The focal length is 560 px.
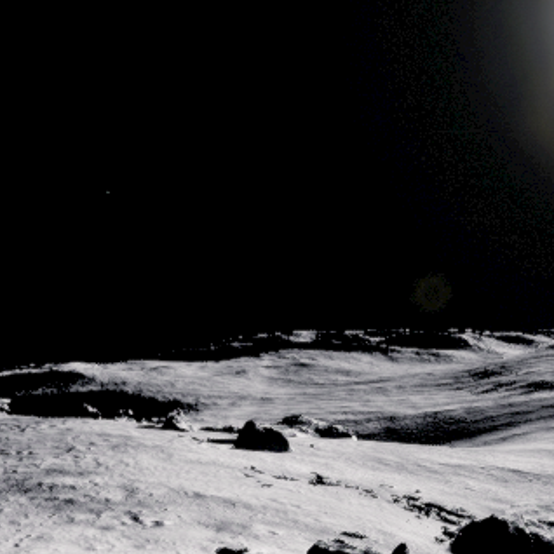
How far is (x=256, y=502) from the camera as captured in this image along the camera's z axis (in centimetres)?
2698

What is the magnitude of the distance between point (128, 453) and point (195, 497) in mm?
15107

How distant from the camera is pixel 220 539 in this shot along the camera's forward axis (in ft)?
61.5

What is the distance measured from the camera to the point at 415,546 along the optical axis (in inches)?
835

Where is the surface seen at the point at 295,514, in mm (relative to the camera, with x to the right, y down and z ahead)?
(880, 11155, 24515)

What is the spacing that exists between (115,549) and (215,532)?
396 cm

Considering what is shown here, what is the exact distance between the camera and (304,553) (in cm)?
1698

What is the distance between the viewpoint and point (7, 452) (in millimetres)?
43183

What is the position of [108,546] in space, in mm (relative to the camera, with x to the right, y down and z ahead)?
(-5334, 8821, 17798)

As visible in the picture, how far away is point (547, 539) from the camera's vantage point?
23668 mm

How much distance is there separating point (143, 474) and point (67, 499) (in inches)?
262

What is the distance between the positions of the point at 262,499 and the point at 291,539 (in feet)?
29.8

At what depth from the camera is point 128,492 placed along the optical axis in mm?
27687

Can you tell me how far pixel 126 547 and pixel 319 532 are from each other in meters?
7.65

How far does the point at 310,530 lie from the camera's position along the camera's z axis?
70.2ft

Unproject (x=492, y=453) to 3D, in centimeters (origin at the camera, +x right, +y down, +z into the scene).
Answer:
(2720, 2253, 6440)

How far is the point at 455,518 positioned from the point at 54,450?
29.4 meters

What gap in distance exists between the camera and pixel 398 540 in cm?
2156
